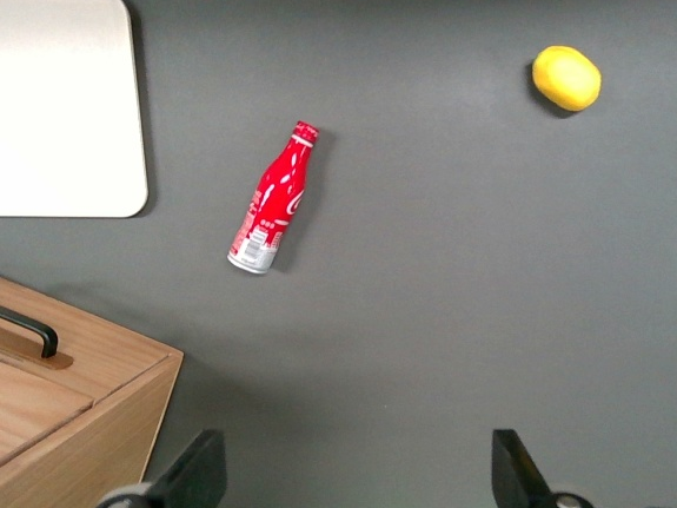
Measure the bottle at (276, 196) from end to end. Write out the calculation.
Actual span ≈ 19.1 cm
Opposite edges: (244, 269), (309, 125)
Span in the image = √((309 - 244)² + (269 - 125)²) = 158 px
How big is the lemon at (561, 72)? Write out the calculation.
Actual span ≈ 8.1 cm
Opposite edges: (539, 53), (593, 100)
Span in the image = √((593 - 539)² + (100 - 53)²) = 72 px
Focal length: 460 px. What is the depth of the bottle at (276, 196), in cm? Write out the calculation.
Distance = focal length × actual span / span in the image = 460 × 19.1 / 158 = 55.6 cm
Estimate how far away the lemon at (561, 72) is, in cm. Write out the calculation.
Distance = focal length × actual span / span in the image = 460 × 8.1 / 72 = 51.8 cm
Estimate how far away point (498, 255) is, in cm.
58.4
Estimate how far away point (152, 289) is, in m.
0.609
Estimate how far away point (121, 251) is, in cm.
60.1
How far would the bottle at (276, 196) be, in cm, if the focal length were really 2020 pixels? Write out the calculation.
Distance = focal length × actual span / span in the image = 2020 × 19.1 / 158 = 244.2 cm
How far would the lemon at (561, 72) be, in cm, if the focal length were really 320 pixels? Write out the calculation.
Distance = focal length × actual span / span in the image = 320 × 8.1 / 72 = 36.0 cm
